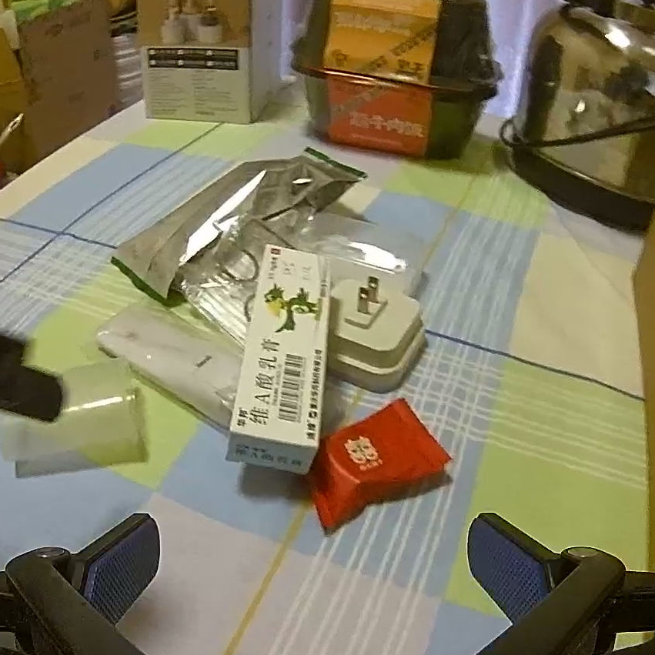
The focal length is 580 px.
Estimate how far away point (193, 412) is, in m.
0.312
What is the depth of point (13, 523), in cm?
25.6
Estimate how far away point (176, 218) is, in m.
0.391
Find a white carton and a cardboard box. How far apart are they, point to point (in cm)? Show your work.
White carton: pixel (277, 410), depth ≈ 25.3 cm
Cardboard box: pixel (208, 15), depth ≈ 50.8 cm
Difference across the image ≈ 40.9 cm
Depth difference = 50.8 - 25.3 = 25.5 cm
Total distance = √(difference across the image² + depth difference²) = √(40.9² + 25.5²) = 48.2 cm
